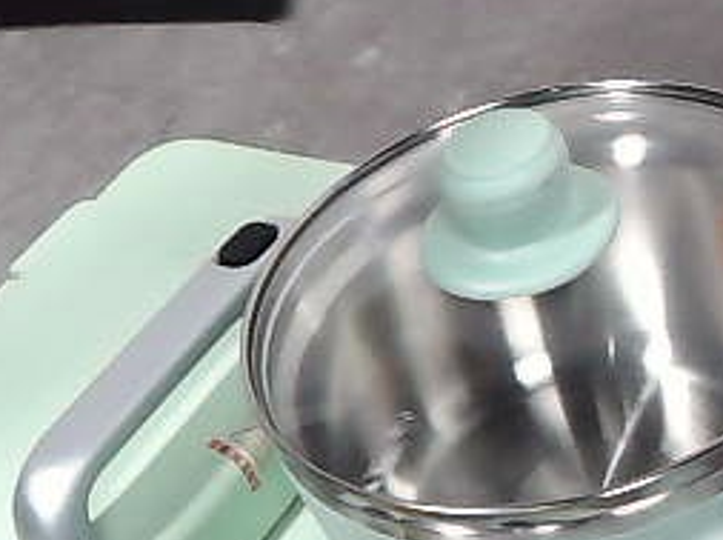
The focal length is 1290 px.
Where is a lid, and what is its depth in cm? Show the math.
Pixel: (578, 304)
Endpoints: (498, 104), (624, 523)
Size in the image = sqrt((624 - 498)^2 + (523 - 104)^2) = 438 px
True size ≈ 9.8 cm
Distance = focal length * true size / size in the image = 1290 * 9.8 / 438 = 28.9 cm
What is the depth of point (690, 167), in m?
0.317
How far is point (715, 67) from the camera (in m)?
0.598
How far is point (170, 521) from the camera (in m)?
0.391
